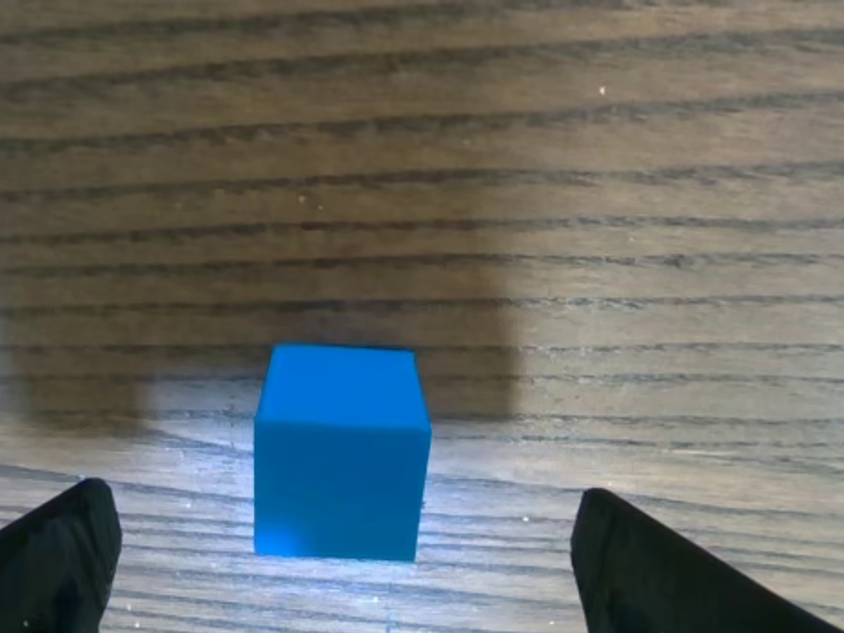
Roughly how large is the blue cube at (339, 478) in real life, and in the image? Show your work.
True size ≈ 3.5 cm
Edges: (336, 557), (346, 347)
Size in pixels = sqrt((346 - 336)^2 + (557 - 347)^2) = 210 px
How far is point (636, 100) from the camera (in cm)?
9.7
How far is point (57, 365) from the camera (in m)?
0.114
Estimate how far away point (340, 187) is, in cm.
10.2
